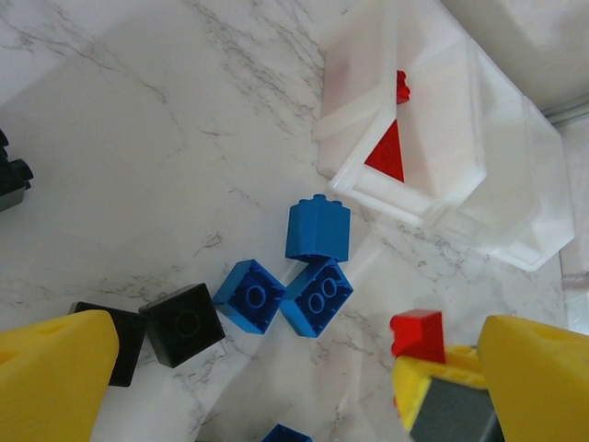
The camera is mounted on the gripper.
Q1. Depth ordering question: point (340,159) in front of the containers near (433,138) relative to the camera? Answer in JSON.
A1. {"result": true}

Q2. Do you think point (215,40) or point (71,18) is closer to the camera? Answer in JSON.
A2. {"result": "point (71,18)"}

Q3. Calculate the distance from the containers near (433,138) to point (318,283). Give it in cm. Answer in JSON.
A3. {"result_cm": 18.4}

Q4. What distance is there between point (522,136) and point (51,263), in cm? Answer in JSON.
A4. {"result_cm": 44.1}

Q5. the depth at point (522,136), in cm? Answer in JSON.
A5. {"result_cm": 39.0}

